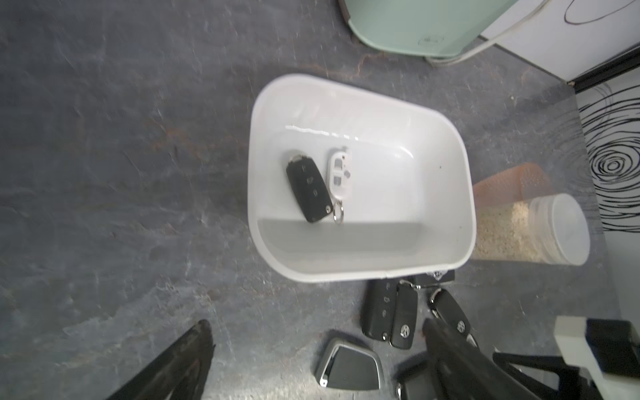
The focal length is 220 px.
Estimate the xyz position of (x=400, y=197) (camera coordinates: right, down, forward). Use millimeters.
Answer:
(110, -6, 294)

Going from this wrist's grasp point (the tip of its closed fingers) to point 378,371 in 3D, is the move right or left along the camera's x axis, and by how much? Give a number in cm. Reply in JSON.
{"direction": "right", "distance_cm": 6.4}

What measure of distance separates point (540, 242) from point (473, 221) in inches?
2.19

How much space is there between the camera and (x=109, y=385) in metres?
0.168

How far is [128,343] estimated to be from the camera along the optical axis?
0.577 ft

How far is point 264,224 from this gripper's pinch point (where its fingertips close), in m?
0.143

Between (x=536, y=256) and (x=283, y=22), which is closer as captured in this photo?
(x=536, y=256)

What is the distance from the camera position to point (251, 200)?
164mm

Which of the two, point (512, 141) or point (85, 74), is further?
point (512, 141)

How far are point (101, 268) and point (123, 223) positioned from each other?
1.38 inches

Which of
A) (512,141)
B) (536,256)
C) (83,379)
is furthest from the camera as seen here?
(512,141)

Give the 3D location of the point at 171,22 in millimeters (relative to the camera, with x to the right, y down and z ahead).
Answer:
(-148, -170, 226)

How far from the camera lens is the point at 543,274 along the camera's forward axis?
1.294 feet

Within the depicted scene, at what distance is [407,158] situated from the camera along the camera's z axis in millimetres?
304

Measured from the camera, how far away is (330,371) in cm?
21.7

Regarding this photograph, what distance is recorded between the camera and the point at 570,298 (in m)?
0.415

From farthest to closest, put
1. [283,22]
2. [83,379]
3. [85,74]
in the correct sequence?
[283,22] > [85,74] > [83,379]

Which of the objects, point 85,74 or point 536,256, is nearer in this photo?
point 85,74

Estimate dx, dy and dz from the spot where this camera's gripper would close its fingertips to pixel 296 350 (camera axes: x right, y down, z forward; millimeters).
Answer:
(-21, 87, 126)

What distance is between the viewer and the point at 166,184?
0.663 ft

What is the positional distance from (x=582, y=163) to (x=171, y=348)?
81.4 cm

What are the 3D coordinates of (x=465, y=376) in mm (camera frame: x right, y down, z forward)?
(46, 51, 70)

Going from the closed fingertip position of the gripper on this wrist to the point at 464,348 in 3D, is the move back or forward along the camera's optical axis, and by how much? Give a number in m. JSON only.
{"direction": "back", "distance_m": 0.023}

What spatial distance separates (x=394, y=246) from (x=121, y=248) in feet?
0.908

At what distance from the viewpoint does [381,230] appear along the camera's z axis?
276mm

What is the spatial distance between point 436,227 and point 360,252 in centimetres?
10.5

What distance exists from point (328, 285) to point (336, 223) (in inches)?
2.50
